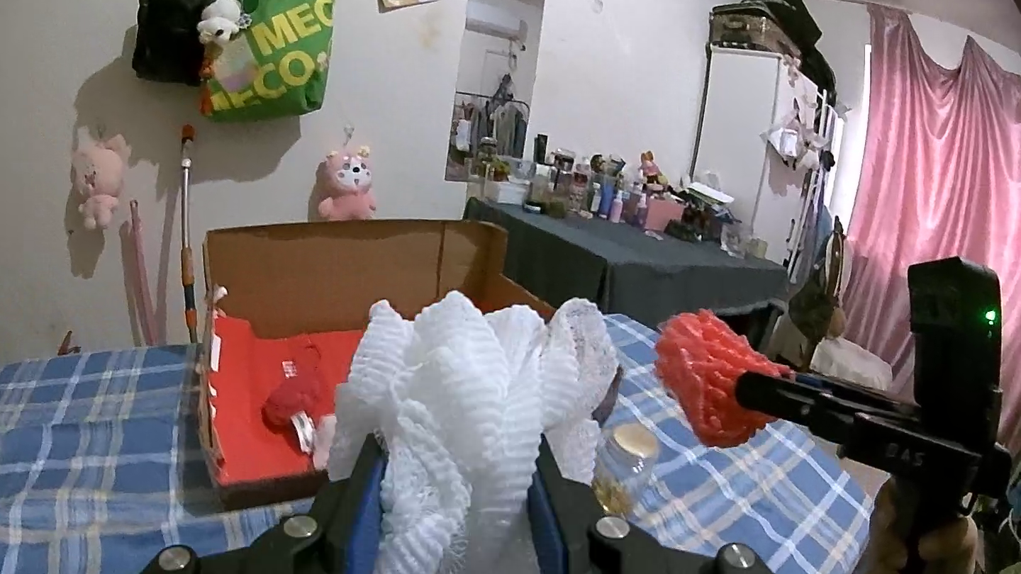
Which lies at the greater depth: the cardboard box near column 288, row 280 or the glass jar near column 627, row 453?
The cardboard box.
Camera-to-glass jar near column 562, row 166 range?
126.4cm.
